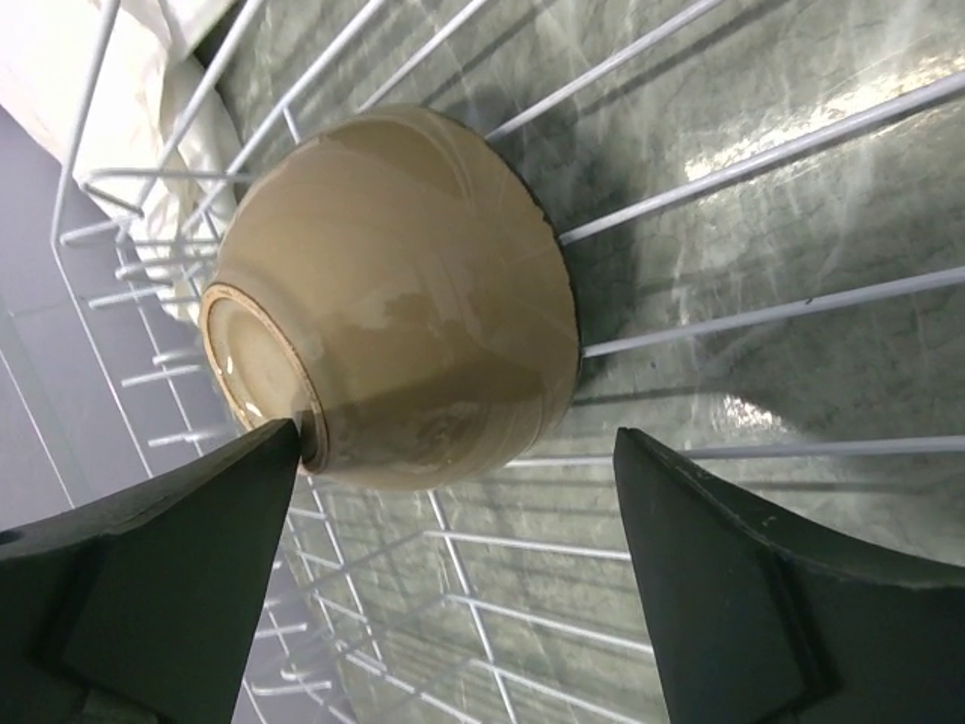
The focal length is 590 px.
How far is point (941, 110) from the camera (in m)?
0.11
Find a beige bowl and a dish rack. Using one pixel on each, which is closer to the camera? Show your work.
Beige bowl: at (386, 305), depth ≈ 12.9 cm
Dish rack: at (353, 637), depth ≈ 42.2 cm
Compare the depths: 12.9 < 42.2
Closer: beige bowl
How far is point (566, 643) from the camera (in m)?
0.24
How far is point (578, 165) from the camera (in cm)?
16.3
